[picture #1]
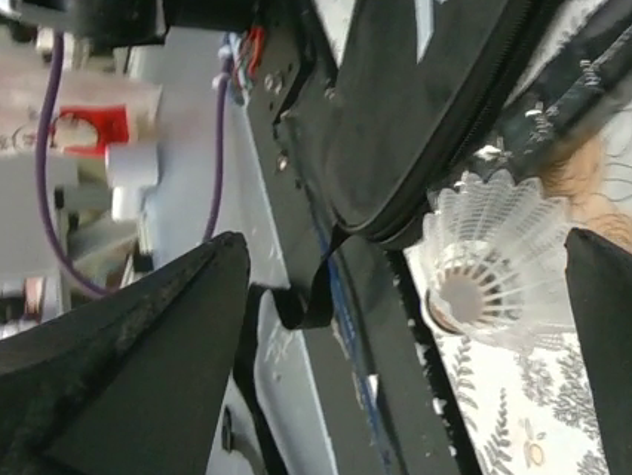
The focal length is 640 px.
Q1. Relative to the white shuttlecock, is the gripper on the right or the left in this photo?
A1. left

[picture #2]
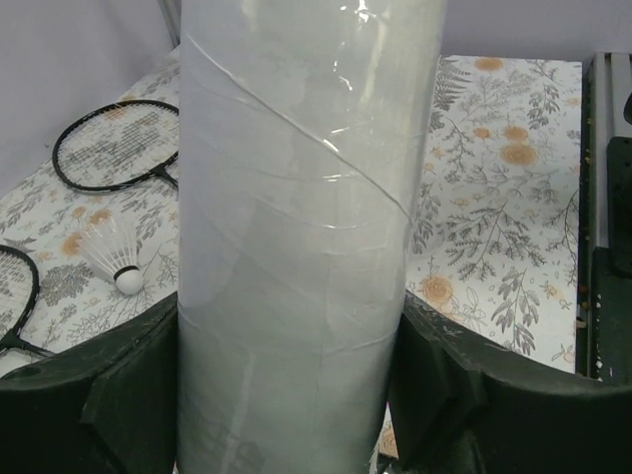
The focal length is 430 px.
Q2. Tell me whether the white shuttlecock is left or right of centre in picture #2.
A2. left

